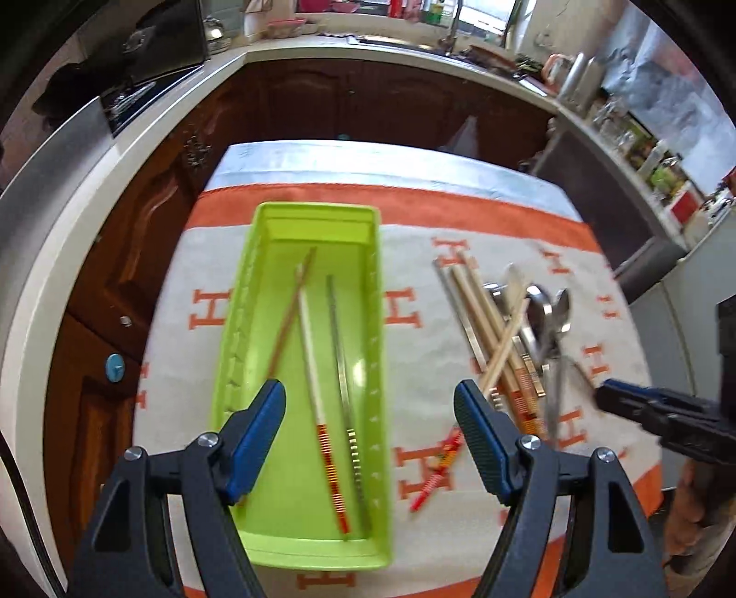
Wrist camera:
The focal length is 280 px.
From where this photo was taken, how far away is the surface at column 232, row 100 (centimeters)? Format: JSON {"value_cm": 55.7}
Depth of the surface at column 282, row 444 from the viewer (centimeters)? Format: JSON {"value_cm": 19.8}
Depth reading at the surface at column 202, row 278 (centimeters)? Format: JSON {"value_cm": 25.8}
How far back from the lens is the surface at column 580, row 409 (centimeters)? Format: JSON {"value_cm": 24.1}
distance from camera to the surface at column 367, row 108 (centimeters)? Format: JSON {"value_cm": 74.8}
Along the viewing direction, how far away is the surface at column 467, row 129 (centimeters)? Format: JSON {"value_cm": 79.6}
